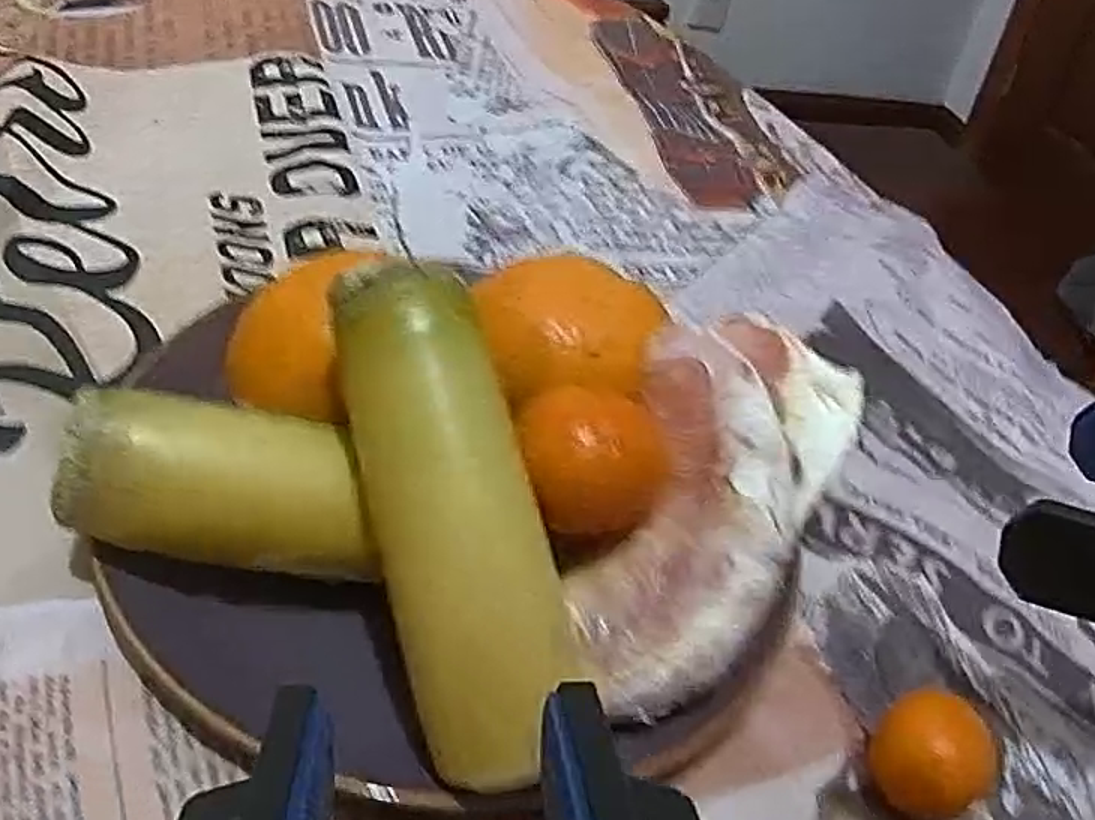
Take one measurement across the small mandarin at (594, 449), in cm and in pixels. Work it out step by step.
Real size ≈ 3.7 cm
Edge pixels: (571, 385), (626, 536)
Apparent size = √((626 − 571)² + (536 − 385)²) = 161 px
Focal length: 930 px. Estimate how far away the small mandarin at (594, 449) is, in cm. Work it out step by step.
Distance = focal length × real size ÷ apparent size = 930 × 3.7 ÷ 161 = 21.4 cm
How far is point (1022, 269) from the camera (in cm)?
166.8
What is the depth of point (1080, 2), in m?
1.526
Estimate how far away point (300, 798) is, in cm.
9.5
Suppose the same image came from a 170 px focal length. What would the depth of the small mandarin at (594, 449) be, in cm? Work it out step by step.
Distance = focal length × real size ÷ apparent size = 170 × 3.7 ÷ 161 = 3.9 cm
